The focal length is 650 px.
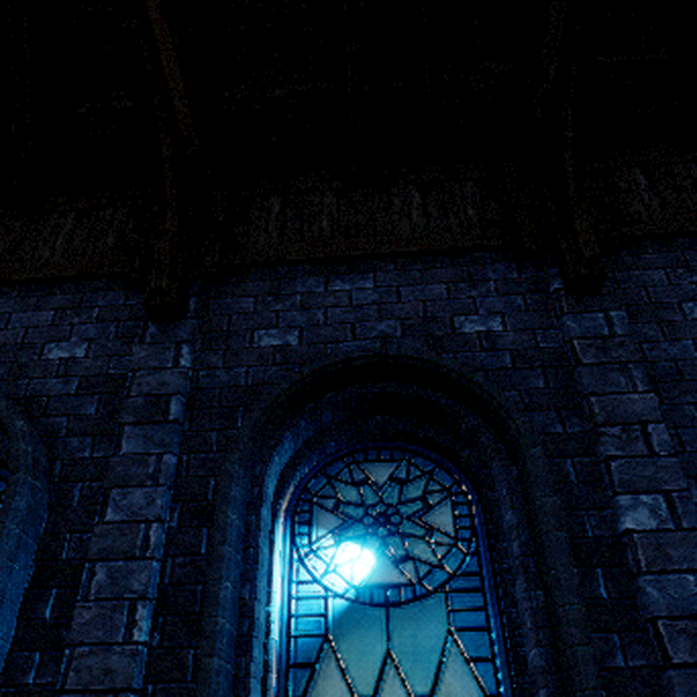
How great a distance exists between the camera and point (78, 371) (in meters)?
4.65

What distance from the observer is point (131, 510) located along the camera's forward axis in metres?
3.72

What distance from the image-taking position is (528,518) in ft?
11.6

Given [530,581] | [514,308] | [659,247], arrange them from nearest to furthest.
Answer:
[530,581]
[514,308]
[659,247]

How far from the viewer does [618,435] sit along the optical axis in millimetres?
3894

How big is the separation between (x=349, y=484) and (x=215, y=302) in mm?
1783

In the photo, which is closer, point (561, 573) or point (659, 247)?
point (561, 573)

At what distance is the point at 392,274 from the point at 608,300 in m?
1.55

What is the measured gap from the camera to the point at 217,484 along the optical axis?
3.89 metres

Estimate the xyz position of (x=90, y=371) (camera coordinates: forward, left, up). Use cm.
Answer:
(464, 184, -19)

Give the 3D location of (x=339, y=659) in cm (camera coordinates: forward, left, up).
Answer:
(346, 5, -177)

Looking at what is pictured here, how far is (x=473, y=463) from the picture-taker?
423 centimetres

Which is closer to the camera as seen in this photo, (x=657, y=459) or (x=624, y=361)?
(x=657, y=459)

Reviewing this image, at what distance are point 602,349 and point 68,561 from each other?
3587mm

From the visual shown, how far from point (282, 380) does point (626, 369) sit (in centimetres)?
224

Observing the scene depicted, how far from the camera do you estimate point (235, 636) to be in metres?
3.12

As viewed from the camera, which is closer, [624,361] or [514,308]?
[624,361]

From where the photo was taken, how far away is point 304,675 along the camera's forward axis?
3.40 metres

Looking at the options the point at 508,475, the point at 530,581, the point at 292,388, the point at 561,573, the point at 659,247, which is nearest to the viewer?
the point at 561,573

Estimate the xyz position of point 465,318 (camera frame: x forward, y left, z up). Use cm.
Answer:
(477, -83, 18)

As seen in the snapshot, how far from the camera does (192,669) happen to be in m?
3.09

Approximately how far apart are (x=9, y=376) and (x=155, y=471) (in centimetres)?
157

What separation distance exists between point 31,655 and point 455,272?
3.82m
